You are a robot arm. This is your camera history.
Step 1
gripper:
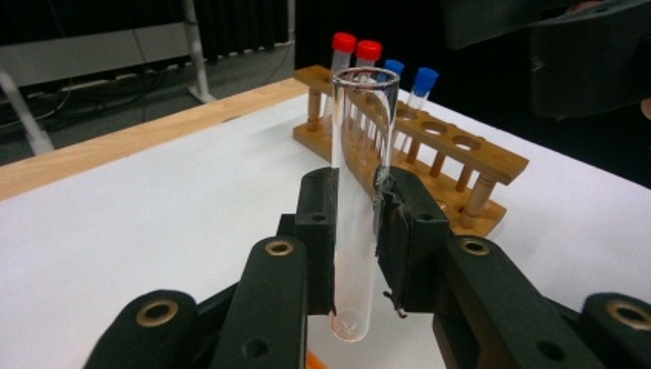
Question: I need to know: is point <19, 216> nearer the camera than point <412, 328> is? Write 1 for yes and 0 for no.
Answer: 0

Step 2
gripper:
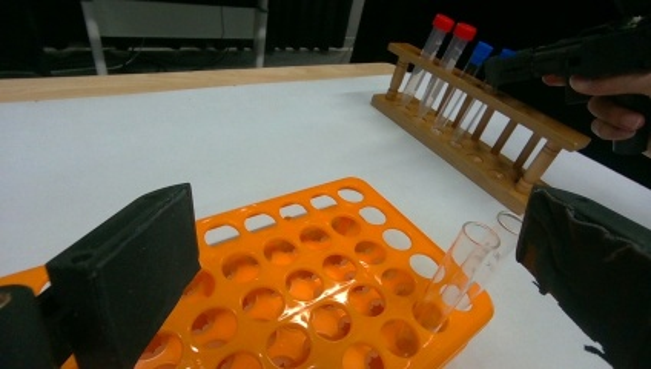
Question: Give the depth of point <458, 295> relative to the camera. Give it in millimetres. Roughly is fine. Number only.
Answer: 146

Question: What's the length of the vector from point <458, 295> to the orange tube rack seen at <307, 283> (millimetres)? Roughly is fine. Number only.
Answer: 71

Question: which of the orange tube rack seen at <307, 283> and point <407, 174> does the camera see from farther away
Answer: point <407, 174>

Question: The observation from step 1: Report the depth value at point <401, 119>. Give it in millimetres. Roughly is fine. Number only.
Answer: 292

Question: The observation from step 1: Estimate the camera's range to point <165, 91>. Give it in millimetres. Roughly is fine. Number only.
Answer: 1902

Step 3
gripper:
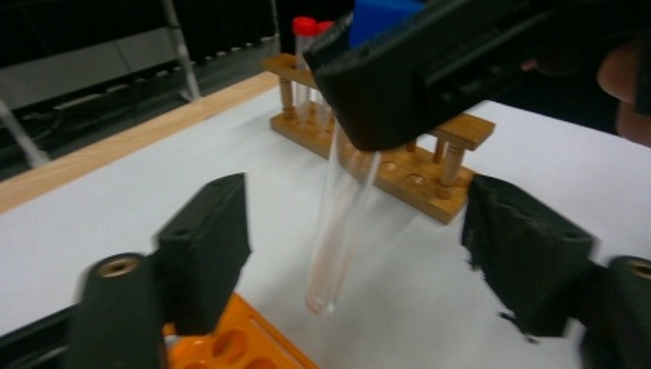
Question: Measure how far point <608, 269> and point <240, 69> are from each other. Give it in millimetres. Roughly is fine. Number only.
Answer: 2360

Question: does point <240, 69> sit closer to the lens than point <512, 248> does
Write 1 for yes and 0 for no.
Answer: 0

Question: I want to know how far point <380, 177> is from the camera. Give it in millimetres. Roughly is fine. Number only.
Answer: 320

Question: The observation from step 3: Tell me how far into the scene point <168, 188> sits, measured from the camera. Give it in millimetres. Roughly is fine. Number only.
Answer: 336

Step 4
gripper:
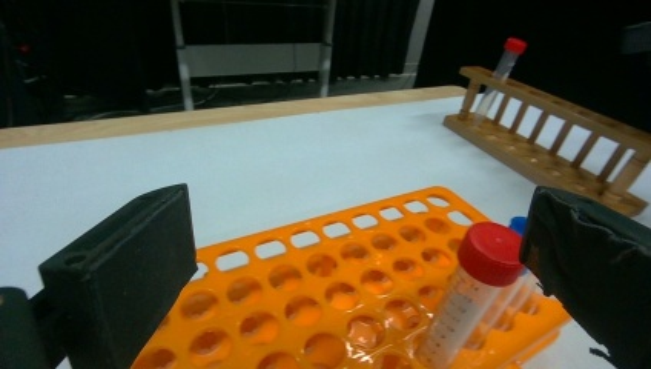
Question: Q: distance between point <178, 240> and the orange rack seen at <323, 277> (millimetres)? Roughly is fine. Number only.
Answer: 114

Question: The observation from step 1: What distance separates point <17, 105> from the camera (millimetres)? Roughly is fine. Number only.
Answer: 1290

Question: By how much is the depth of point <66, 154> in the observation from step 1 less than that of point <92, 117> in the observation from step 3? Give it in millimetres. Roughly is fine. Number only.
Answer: 1348

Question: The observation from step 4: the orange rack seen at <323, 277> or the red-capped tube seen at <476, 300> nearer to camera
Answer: red-capped tube

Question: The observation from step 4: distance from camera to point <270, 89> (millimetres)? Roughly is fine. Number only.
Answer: 2261

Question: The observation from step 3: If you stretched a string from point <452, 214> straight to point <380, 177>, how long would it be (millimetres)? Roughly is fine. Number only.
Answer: 74

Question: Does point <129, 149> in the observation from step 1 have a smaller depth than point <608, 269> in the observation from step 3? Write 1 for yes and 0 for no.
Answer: 0

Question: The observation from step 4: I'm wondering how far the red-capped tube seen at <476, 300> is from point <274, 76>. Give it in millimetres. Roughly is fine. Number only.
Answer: 2376

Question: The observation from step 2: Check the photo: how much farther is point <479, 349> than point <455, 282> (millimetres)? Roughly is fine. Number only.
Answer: 66

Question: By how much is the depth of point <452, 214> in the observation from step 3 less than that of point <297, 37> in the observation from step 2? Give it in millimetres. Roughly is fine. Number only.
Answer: 2189

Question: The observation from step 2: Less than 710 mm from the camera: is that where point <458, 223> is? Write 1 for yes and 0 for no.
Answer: 1

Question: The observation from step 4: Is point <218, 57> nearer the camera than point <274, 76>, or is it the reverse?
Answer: point <218, 57>

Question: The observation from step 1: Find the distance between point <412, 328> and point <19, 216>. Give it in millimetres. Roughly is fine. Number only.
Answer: 340

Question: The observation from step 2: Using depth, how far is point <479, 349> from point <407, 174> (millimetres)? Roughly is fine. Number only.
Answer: 182

